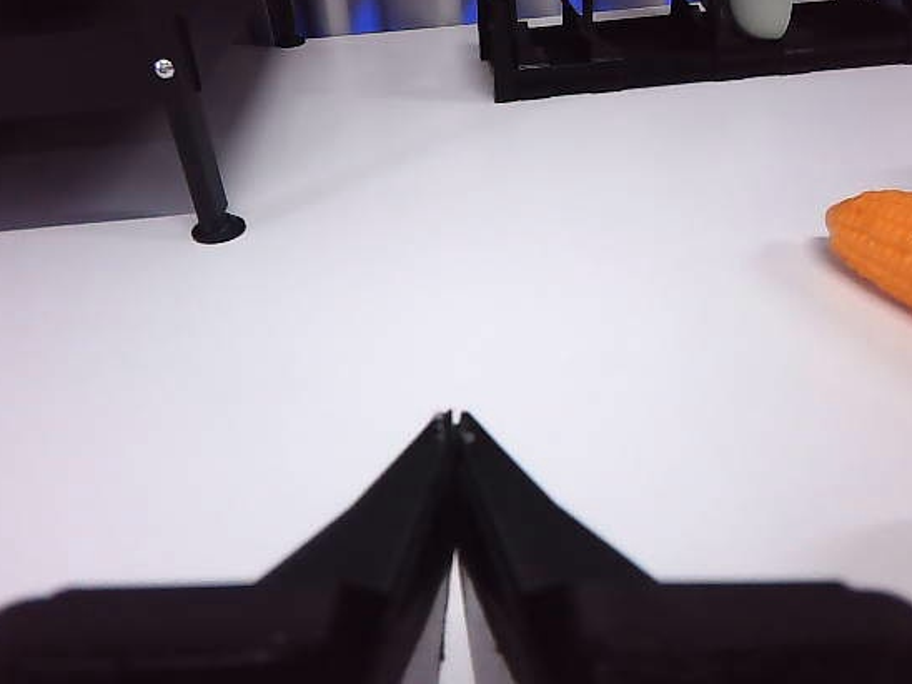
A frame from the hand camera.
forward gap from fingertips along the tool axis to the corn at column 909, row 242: 0.17 meters
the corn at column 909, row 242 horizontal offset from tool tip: 0.18 meters right
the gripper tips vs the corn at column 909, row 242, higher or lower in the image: lower
